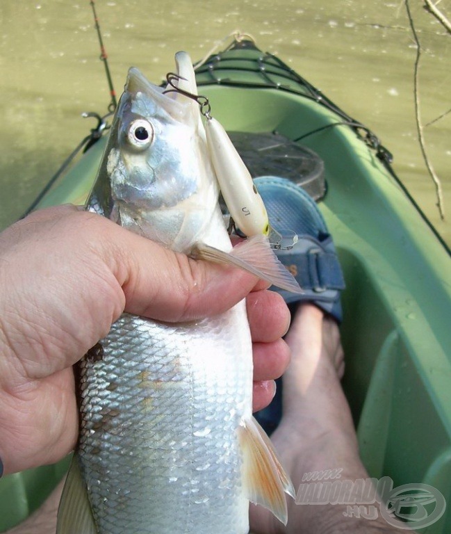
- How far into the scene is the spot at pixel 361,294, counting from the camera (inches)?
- About 29.2 in.
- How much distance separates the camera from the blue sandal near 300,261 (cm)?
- About 73.6 cm.
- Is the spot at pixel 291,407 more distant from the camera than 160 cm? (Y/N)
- N.
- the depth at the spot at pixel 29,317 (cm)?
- About 42.6 cm.
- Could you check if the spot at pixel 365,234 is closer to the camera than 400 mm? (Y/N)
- N.
